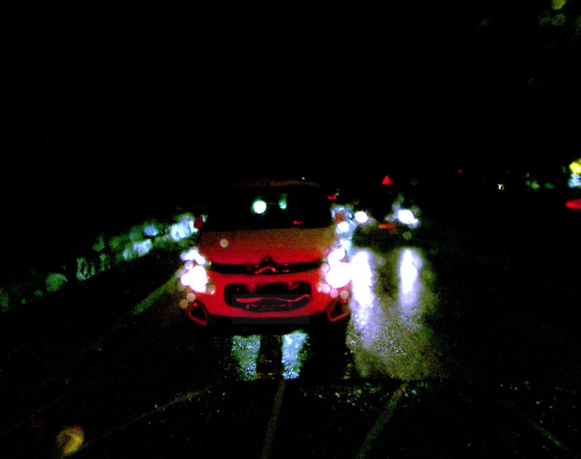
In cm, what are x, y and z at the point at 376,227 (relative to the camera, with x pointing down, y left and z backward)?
(-6, -262, -1123)

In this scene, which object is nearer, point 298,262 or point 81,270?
point 298,262

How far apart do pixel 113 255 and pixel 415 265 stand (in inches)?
241

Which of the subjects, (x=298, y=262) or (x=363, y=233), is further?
(x=363, y=233)

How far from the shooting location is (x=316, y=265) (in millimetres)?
3698

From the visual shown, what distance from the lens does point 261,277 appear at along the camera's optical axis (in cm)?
351

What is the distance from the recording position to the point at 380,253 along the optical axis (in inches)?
443

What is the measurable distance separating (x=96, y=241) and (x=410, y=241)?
864 centimetres

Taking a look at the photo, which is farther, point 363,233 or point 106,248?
point 363,233

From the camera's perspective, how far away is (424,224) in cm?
1728

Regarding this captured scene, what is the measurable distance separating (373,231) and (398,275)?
409cm

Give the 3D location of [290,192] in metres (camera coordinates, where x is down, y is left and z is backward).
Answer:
(-0.52, 0.00, -5.09)

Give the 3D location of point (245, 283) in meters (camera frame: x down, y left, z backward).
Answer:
(0.51, 0.43, -3.55)

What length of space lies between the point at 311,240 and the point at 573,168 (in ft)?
278

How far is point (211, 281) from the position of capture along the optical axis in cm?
353

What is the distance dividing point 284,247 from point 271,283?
0.61 metres

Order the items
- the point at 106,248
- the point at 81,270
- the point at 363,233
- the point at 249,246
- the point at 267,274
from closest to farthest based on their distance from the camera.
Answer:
the point at 267,274, the point at 249,246, the point at 81,270, the point at 106,248, the point at 363,233

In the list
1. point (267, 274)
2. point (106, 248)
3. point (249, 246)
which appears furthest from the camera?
point (106, 248)

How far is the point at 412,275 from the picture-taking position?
718 cm

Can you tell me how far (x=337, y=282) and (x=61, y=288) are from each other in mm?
3907

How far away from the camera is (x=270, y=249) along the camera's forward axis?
394cm

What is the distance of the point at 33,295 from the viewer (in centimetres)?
448

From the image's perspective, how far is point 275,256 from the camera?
12.6 feet
